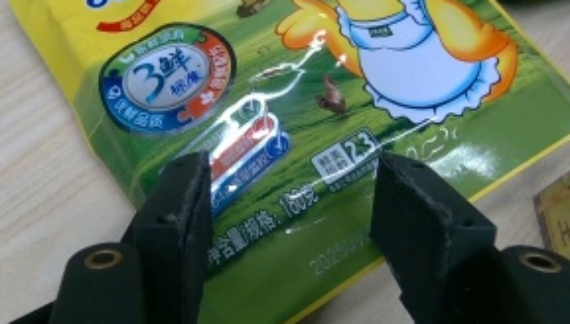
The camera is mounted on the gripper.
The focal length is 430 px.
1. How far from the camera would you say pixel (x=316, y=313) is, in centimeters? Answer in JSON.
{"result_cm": 11.9}
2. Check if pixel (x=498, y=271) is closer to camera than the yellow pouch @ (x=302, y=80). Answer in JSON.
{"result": true}
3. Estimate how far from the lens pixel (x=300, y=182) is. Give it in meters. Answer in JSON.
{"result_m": 0.113}
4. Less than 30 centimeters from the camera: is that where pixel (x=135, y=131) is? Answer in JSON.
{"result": true}
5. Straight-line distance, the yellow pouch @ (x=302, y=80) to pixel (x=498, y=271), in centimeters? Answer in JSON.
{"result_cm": 7.5}
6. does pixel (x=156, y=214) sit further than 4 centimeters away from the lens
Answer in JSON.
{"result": true}
